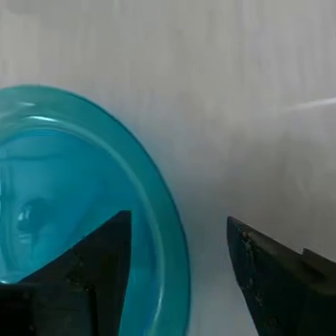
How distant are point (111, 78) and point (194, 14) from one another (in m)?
0.046

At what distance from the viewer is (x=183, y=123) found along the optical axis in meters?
0.130

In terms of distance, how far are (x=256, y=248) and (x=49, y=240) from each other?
109 millimetres

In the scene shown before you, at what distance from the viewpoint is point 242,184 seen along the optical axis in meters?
0.122

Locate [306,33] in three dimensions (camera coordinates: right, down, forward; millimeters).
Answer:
(51, -49, 114)

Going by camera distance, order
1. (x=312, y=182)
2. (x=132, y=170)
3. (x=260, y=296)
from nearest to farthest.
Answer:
(x=260, y=296), (x=312, y=182), (x=132, y=170)

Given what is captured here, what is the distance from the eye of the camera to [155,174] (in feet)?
0.439

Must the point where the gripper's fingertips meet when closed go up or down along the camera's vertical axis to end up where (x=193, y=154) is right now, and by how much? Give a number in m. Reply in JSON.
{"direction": "up", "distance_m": 0.025}

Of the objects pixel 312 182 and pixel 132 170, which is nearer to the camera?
pixel 312 182

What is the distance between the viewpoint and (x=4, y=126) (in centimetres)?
16.1

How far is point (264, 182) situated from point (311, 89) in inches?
1.49

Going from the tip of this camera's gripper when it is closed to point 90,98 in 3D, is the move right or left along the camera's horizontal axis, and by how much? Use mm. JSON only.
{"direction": "left", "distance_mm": 41}

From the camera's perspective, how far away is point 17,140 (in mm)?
159

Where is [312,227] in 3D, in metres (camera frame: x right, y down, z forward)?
(0.052, 0.022, 0.114)

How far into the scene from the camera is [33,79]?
159 mm

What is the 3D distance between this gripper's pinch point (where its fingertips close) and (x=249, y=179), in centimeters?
3.5

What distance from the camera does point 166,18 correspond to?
13.3 cm

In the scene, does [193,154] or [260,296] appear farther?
[193,154]

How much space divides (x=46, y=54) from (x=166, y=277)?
127 millimetres

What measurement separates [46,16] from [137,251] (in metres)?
0.130

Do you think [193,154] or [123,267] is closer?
[123,267]

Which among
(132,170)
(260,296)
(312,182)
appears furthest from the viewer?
(132,170)

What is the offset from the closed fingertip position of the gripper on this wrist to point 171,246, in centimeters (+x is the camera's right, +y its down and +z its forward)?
(-0.1, 1.5, 2.0)

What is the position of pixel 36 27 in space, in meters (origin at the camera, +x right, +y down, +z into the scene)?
(-0.071, -0.076, 0.157)

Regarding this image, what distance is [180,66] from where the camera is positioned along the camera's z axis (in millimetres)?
131

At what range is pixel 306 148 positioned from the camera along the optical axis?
0.375 ft

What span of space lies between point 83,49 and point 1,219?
0.333 ft
